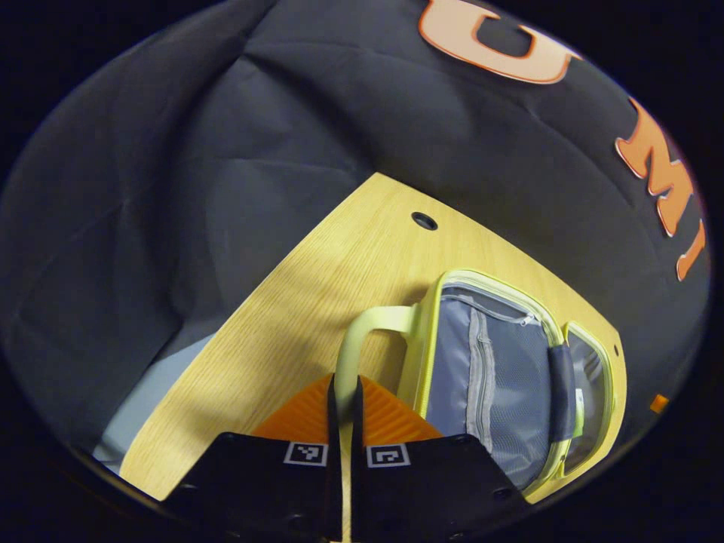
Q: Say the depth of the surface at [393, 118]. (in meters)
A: 0.399 m.
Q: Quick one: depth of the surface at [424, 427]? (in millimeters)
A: 82 mm.
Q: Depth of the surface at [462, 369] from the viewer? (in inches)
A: 8.2 in.
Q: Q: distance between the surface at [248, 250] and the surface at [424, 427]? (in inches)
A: 25.8 in.
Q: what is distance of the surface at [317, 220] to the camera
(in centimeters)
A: 59.5 cm.
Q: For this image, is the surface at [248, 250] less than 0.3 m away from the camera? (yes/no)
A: No.
